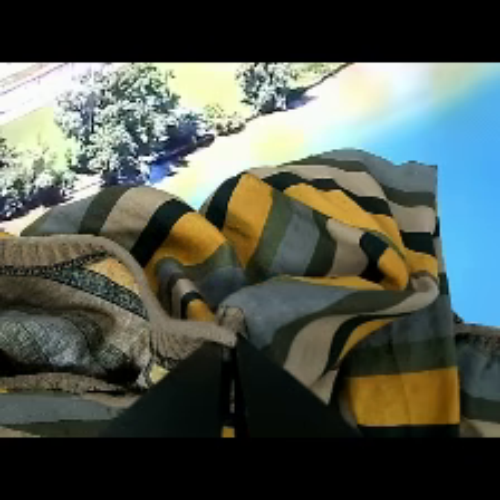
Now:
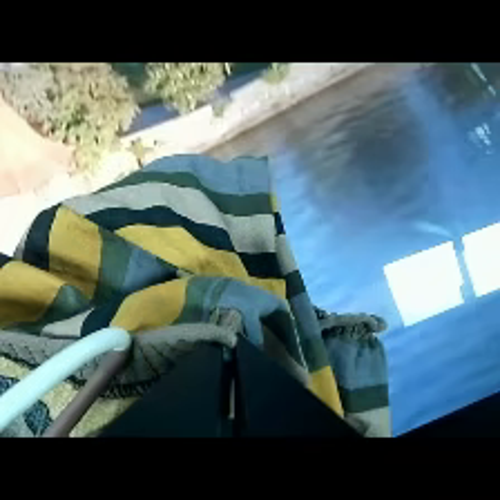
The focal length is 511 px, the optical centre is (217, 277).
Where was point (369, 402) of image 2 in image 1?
[487, 414]
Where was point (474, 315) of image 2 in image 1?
out of view
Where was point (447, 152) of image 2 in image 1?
out of view
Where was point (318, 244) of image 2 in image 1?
[471, 255]
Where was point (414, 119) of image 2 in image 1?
out of view
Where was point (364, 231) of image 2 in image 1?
out of view
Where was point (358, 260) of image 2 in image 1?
out of view
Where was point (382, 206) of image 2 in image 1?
out of view
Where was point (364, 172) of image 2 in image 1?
out of view
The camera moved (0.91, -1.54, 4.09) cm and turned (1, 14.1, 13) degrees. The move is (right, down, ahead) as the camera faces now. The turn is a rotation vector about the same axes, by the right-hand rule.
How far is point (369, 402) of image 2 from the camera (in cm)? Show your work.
Match in image 1: (487, 414)
Lens distortion: small
Corrected for the turn = (487, 414) rotated by (-1, -14.1, -13) degrees = (365, 365)
Parallax in y = 365 - 402 = -37 px
Pixels from centre = 365 - 277 = 88 px
Depth = (focal length × move down - pixels from centre × move ahead) / parallax = (511 × (-1.54) - 88 × 4.09) / (-37) = (-786.94 - 359.92) / (-37) = -1146.86 / (-37) = 31.0 cm
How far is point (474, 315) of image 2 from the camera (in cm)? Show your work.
Match in image 1: out of view, so can't triangulate
Depth by eye ≈ 35.5 cm
